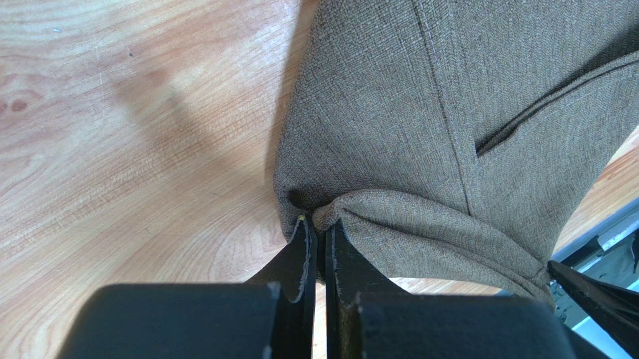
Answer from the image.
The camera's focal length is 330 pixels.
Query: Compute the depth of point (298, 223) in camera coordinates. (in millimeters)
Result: 130 millimeters, roughly.
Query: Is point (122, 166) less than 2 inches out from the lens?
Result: no
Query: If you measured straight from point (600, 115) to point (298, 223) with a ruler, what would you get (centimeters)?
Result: Around 20.4 centimeters, point to point.
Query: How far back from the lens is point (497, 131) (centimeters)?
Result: The camera is 17.9 centimeters from point (497, 131).
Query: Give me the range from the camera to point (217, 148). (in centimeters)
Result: About 12.6 centimeters.
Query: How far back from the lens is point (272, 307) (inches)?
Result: I'd say 1.3 inches.
